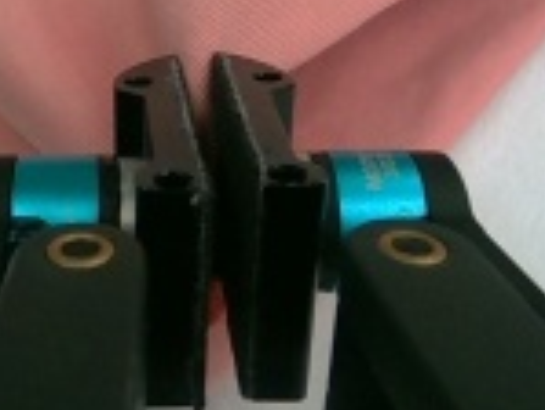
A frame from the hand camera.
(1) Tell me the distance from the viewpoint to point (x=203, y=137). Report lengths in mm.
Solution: about 115 millimeters
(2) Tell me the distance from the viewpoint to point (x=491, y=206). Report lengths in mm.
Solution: about 149 millimeters
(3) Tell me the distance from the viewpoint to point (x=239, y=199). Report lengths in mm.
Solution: about 91 millimeters
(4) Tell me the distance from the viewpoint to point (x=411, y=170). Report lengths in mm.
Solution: about 90 millimeters
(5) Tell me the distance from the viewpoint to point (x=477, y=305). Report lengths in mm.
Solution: about 70 millimeters
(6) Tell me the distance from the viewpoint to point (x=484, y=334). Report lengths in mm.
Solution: about 66 millimeters
